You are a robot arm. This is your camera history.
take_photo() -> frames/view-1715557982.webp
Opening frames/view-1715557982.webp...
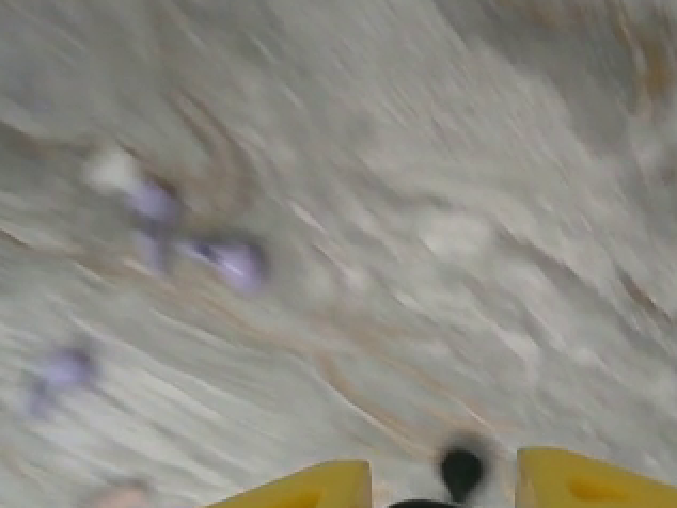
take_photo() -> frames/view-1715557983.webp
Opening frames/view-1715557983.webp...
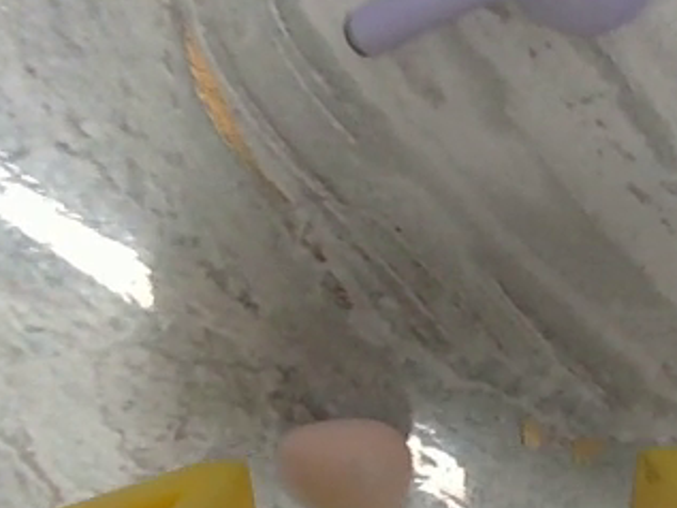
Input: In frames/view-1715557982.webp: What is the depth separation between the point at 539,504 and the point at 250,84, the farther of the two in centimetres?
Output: 22.8
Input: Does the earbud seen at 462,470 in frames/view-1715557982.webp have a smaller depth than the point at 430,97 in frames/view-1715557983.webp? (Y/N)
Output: N
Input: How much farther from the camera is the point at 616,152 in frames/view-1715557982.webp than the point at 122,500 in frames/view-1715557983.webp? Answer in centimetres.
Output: 17.5
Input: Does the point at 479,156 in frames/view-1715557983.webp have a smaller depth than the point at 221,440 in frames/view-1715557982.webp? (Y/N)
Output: Y
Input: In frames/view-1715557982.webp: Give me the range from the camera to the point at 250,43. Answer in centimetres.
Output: 30.7
